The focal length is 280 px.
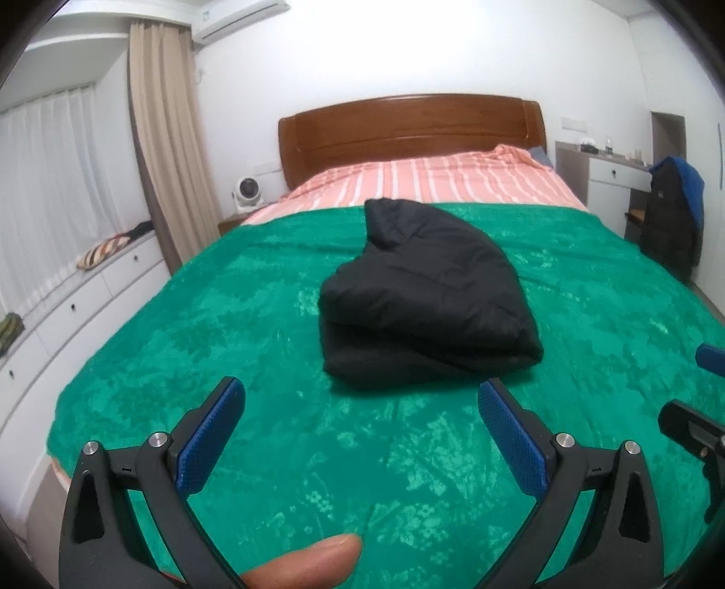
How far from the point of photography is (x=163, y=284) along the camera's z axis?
5.540ft

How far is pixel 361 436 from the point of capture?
285 mm

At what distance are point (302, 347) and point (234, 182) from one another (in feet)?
7.017

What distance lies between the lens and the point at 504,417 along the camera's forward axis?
82 millimetres

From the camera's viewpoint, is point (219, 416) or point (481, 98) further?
point (481, 98)

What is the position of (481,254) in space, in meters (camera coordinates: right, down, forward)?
(0.172, -0.063, 0.375)

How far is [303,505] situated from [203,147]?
254.0 cm

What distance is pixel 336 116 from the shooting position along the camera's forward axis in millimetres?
1616

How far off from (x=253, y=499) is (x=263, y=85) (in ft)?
7.697

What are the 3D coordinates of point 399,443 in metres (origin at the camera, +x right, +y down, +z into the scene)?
(0.041, 0.156, 0.272)

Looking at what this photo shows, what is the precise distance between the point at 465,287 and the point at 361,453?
0.215 meters

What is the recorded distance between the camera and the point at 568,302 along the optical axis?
1.388 ft

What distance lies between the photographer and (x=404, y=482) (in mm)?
231

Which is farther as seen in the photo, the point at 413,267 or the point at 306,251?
the point at 306,251

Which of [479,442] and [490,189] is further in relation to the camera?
[490,189]

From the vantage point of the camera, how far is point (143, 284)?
1513mm

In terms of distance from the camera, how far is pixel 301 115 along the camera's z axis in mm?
1643
